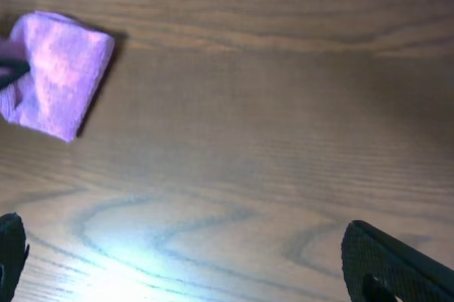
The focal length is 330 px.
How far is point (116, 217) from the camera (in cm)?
36.9
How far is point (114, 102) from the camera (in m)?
0.40
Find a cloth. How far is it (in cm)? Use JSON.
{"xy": [66, 49], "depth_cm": 39.6}
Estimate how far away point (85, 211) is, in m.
0.38
